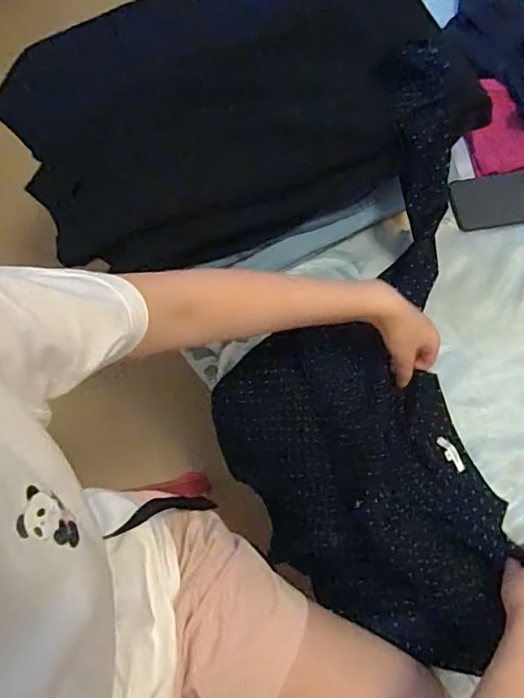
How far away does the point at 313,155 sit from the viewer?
60.6cm

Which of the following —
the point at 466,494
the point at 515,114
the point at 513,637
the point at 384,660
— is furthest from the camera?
the point at 515,114

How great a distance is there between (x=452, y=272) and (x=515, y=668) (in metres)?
0.449

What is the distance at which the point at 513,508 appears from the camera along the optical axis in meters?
0.591

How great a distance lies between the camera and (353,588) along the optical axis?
593 mm

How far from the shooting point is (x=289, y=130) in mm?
614

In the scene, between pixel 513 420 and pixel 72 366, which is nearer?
pixel 72 366

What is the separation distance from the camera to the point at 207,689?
525 mm

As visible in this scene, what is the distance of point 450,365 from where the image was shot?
2.129ft

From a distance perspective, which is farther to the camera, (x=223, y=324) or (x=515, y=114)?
(x=515, y=114)

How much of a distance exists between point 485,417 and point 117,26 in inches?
27.97

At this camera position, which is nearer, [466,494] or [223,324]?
[223,324]

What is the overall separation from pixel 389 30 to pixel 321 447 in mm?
488

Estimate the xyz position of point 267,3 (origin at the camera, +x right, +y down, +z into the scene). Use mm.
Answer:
(12, -446, 679)

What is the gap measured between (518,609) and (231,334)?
343 millimetres

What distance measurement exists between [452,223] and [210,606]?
551mm

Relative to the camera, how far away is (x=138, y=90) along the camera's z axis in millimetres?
716

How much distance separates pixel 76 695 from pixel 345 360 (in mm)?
405

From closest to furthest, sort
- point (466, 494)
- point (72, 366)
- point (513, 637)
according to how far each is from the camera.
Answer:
1. point (72, 366)
2. point (513, 637)
3. point (466, 494)

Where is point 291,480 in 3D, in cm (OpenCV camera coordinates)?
(4.0, 15.2, 64.5)

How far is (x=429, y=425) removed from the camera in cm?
60.1

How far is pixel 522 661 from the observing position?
422 mm

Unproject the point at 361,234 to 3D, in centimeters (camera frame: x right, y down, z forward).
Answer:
(13.8, -15.6, 71.1)
